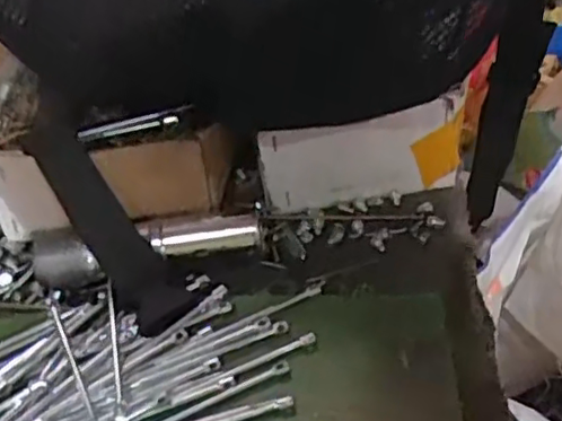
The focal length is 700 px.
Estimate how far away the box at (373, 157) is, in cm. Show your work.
Endpoints: (261, 181), (461, 132)
Actual size ≈ 12.3 cm
Size in pixels = √((461 - 261)² + (181 - 132)²) = 206 px
Depth = focal length · actual size / size in pixels = 700 · 12.3 / 206 = 41.8 cm
